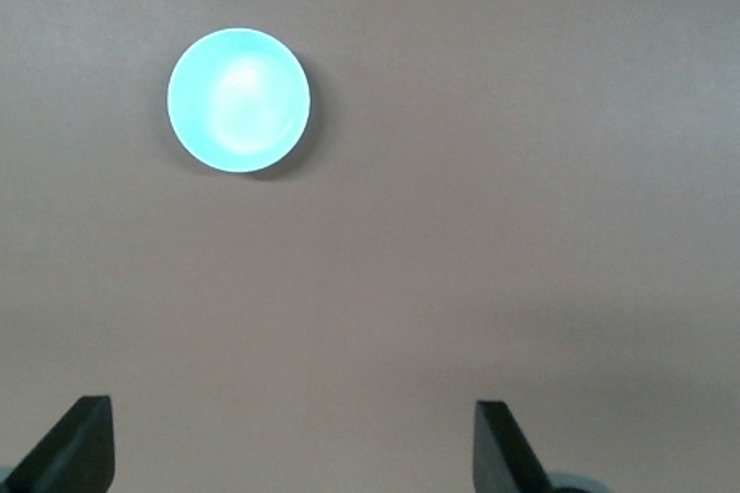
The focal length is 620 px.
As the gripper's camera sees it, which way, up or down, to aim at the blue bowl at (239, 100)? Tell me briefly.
Nudge it up.

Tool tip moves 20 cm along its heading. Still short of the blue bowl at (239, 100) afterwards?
Yes.

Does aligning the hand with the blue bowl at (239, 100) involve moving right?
No.

